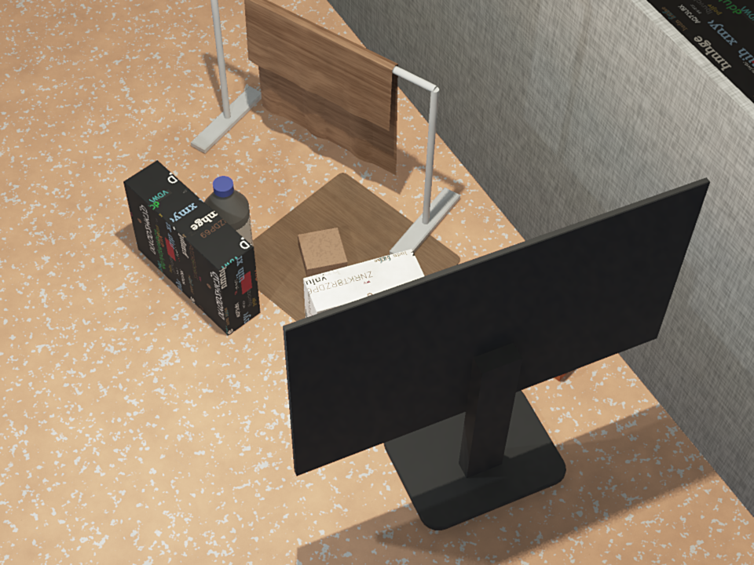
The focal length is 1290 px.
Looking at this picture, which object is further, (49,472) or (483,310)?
(49,472)

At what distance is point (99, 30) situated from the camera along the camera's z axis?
2304 millimetres

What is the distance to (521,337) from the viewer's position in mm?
1582

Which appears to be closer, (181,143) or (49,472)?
(49,472)

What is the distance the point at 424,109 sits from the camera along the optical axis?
281.8 centimetres

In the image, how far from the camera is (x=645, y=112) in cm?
205.3

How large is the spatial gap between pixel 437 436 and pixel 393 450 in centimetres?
6.7

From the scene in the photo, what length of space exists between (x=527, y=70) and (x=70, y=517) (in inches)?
45.38

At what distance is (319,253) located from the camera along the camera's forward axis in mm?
1977

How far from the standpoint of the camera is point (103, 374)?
187.4cm

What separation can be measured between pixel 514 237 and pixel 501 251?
2.044 ft

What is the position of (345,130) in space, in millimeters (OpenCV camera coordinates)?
(-50, -238, 2016)

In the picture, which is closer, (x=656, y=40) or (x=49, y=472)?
(x=49, y=472)

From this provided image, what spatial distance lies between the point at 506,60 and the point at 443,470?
3.028 feet

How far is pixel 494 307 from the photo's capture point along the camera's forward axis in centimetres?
149.8

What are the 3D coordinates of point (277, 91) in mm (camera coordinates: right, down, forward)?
(-158, -305, 2047)

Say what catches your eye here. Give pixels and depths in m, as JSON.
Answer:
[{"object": "monitor", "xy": [482, 355], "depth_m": 1.569}]

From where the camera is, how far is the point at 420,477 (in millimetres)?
1771
